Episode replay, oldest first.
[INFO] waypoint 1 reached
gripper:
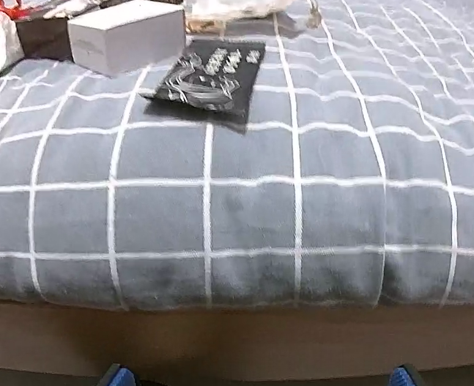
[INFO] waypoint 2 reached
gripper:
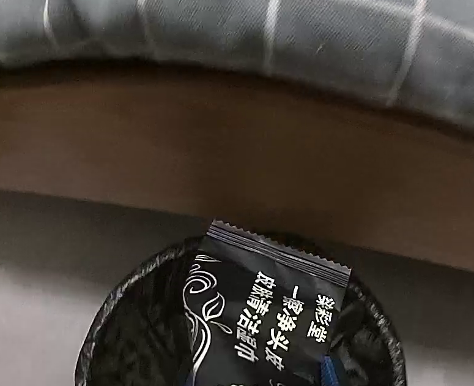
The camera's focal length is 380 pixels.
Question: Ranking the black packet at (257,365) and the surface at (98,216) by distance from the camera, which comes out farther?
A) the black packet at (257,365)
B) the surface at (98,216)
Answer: B) the surface at (98,216)

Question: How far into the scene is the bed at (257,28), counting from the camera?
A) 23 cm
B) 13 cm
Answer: B) 13 cm

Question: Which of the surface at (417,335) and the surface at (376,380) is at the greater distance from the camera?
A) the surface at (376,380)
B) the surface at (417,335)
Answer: B) the surface at (417,335)

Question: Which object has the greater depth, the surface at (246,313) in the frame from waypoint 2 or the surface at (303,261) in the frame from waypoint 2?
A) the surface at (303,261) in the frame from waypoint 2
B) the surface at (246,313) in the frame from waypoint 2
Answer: A) the surface at (303,261) in the frame from waypoint 2

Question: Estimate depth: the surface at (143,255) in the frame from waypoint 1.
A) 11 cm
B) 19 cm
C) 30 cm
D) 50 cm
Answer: B) 19 cm

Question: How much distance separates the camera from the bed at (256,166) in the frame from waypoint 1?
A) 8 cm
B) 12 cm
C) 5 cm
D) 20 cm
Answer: D) 20 cm

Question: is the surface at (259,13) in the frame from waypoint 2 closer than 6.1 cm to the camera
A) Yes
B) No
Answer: B) No

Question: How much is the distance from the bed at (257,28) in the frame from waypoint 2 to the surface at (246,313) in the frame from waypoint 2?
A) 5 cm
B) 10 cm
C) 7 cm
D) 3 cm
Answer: B) 10 cm

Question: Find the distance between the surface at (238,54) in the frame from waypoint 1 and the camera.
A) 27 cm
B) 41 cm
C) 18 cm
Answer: A) 27 cm

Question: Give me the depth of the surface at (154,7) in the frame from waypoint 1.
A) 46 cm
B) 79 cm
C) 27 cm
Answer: C) 27 cm

